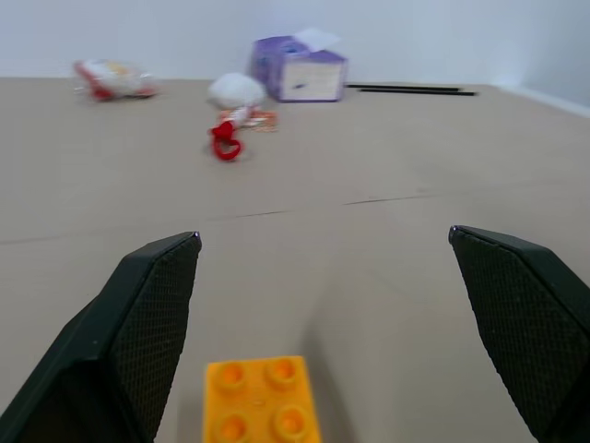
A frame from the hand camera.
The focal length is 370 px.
The z-distance from the camera to the yellow-orange cube near <263, 401> is 11.5 cm.
In this photo, of the point at <269, 370> and the point at <155, 318>, the more distant one is the point at <269, 370>.
Looking at the point at <117, 107> and the point at <112, 277>, the one further back is the point at <117, 107>.
The distance between the camera and the point at <342, 358> comes out to 16.5 cm.
Between the point at <115, 287> and the point at <383, 406>, the one that lies farther from the camera is the point at <383, 406>.
A straight line from the point at <112, 277> to the yellow-orange cube near <263, 401> would be 6.9 cm long.
The direct distance between the point at <117, 107> and the point at <383, 406> works out to 45.5 cm.
